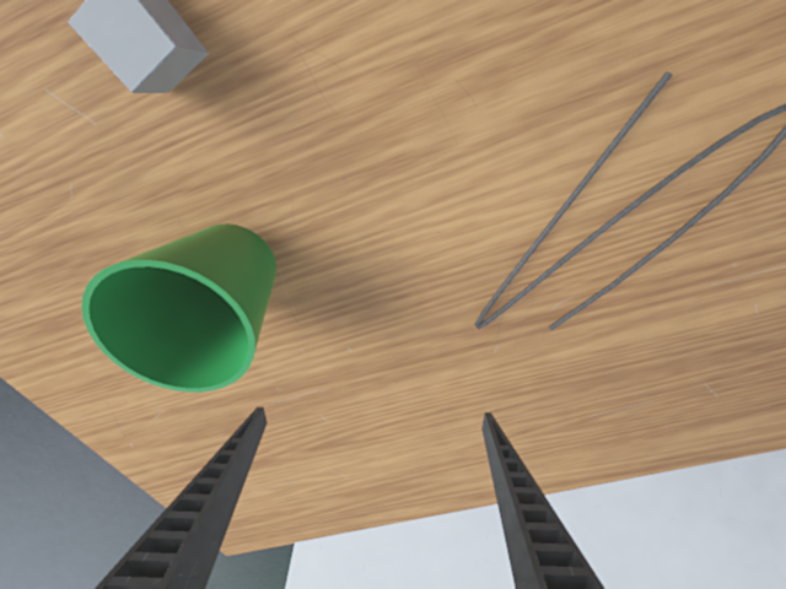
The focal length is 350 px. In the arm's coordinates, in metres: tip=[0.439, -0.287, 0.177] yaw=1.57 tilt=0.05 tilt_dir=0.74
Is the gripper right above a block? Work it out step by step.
Block: pixel (140, 42)
Spot straight below the gripper: (379, 289)
Gap right in the image ~ -0.096 m
Gap up in the image ~ 0.135 m
Image right, in the arm's axes = (cos(yaw), sin(yaw)) = (cos(1.57), sin(1.57)) = (0.001, 1.000)
Image up, in the arm's axes = (-sin(yaw), cos(yaw)) = (-1.000, 0.001)
Move = gap right * image right + gap up * image up = -0.096 * (0.001, 1.000) + 0.135 * (-1.000, 0.001) = (-0.135, -0.096) m
New position = tip + move = (0.439, -0.287) + (-0.135, -0.096) = (0.304, -0.383) m
Distance to move = sqrt((-0.135)**2 + (-0.096)**2) = 0.166 m
Lined up (within 0.02 m)? 0.166 >= 0.02, so no
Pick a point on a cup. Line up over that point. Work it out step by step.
Cup: pixel (182, 312)
Spot straight below the gripper: (379, 289)
Gap right in the image ~ -0.117 m
Gap up in the image ~ 0.003 m
Image right, in the arm's axes = (cos(yaw), sin(yaw)) = (cos(1.57), sin(1.57)) = (0.001, 1.000)
Image up, in the arm's axes = (-sin(yaw), cos(yaw)) = (-1.000, 0.001)
Move = gap right * image right + gap up * image up = -0.117 * (0.001, 1.000) + 0.003 * (-1.000, 0.001) = (-0.003, -0.117) m
New position = tip + move = (0.439, -0.287) + (-0.003, -0.117) = (0.436, -0.404) m
Distance to move = sqrt((-0.003)**2 + (-0.117)**2) = 0.117 m
Lined up before the move (within 0.02 m)? 0.117 >= 0.02, so no
